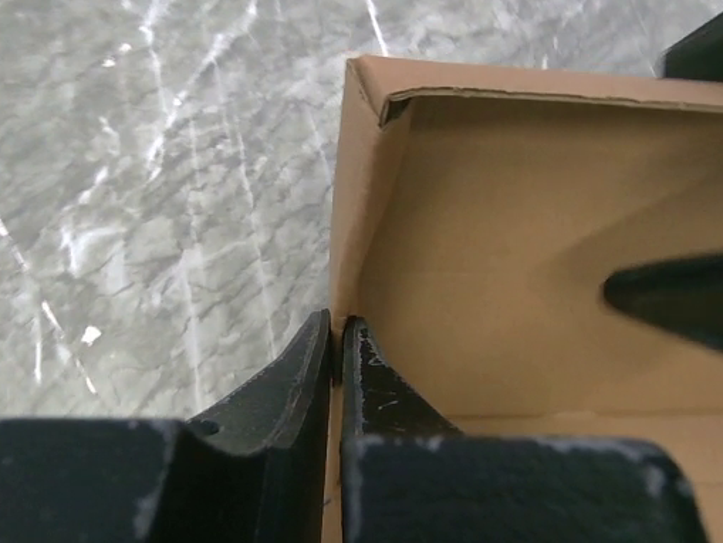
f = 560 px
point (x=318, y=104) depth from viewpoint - 25.0 cm
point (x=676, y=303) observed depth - 11.7 cm
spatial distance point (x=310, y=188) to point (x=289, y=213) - 1.5 cm
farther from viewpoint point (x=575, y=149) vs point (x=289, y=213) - Point (x=289, y=213)
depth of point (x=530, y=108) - 13.1 cm
